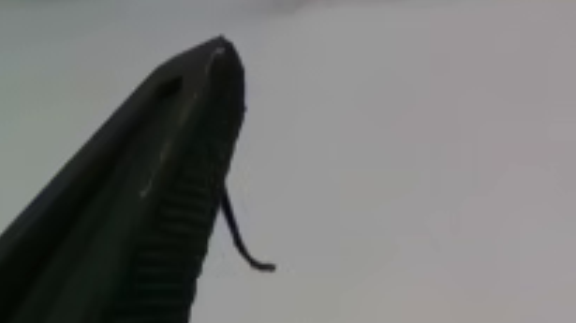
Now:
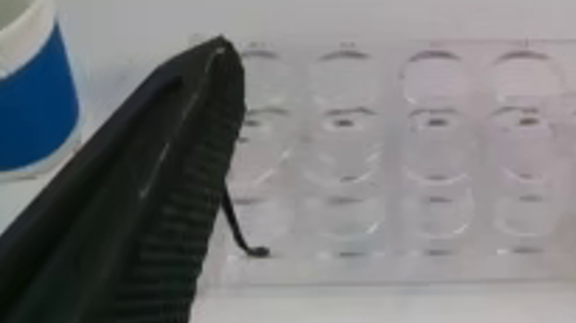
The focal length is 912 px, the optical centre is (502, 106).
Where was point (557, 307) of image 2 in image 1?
out of view
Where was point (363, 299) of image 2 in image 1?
[415, 1]
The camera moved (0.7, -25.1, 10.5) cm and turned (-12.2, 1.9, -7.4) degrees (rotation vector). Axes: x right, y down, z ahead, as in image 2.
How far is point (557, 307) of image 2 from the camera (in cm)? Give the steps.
Same point in image 1: out of view, so can't triangulate
Depth ≈ 38.2 cm
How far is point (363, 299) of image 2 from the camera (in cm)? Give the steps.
Same point in image 1: (415, 1)
Lens distortion: small
With the camera's turn undone = (415, 1) rotated by (12.2, -1.9, 7.4) degrees = (407, -217)
Shift in y = -217 - 299 = -516 px
Pixels from centre = -217 - 106 = -323 px
Depth = (focal length * move down - pixels from centre * move ahead) / shift = (912 * (-25.1) - (-323) * 10.5) / (-516) = (-22891.2 - (-3391.5)) / (-516) = -19499.7 / (-516) = 37.8 cm
